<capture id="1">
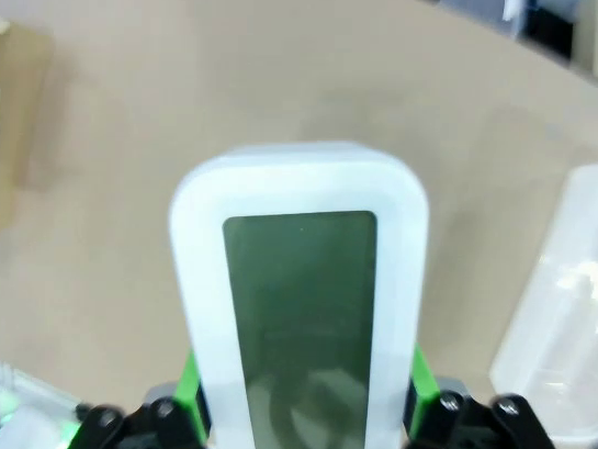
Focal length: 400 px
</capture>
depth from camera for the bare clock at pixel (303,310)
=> Roughly 10.4 centimetres from the viewpoint.
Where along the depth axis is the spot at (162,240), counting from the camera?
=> That's 42.4 centimetres.
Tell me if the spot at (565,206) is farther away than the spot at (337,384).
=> Yes.
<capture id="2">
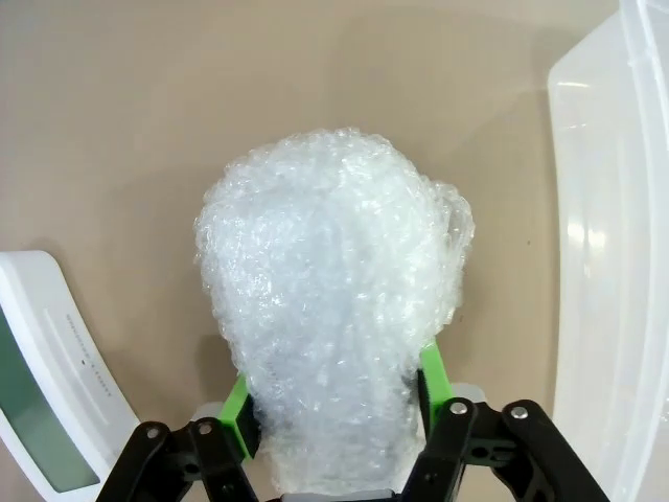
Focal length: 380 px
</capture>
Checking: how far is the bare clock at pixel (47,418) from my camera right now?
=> About 13.0 centimetres from the camera.
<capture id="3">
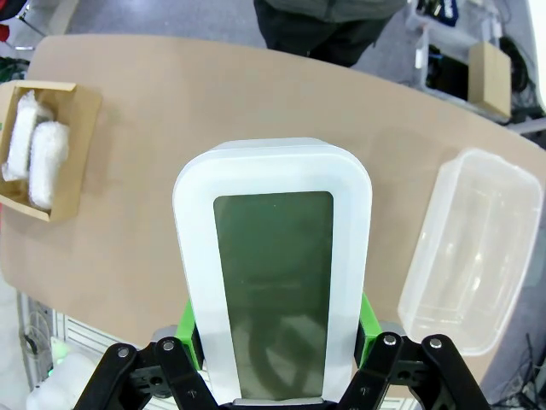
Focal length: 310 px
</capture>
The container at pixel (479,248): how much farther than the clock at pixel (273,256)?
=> It's 40.7 centimetres farther away.
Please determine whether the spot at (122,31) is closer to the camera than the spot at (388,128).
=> No.
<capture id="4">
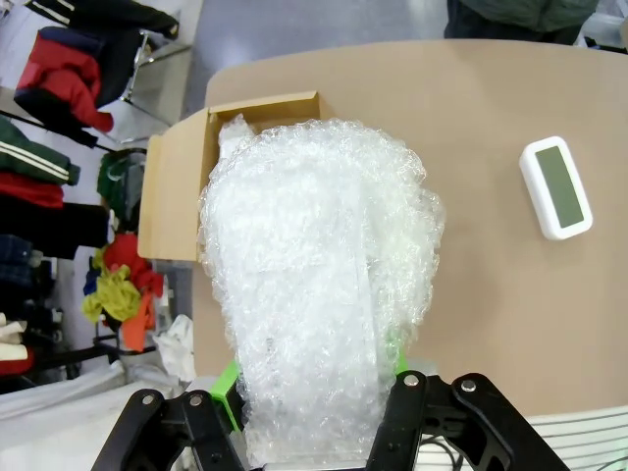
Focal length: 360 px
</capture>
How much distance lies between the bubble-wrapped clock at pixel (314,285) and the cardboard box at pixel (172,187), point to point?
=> 53.2 centimetres or so.
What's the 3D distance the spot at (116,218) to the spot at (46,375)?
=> The distance is about 145.4 centimetres.
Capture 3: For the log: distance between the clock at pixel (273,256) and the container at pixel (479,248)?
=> Somewhere around 57.3 centimetres.
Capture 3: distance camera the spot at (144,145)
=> Roughly 51.1 centimetres.
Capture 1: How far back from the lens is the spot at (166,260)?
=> Depth: 42.8 centimetres.
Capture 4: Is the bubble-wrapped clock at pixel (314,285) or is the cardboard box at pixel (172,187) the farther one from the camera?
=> The cardboard box sits farther back.
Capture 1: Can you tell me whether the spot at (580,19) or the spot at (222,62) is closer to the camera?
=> Closer: the spot at (222,62)
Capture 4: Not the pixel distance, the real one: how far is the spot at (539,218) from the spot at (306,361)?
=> The distance is about 47.0 centimetres.
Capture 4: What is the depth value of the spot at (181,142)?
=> 56.5 centimetres or so.
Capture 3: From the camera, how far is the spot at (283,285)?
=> 10.6 centimetres, roughly.
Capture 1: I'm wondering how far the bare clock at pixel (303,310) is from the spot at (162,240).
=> About 35.4 centimetres.
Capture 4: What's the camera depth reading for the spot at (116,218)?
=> Its depth is about 163.6 centimetres.
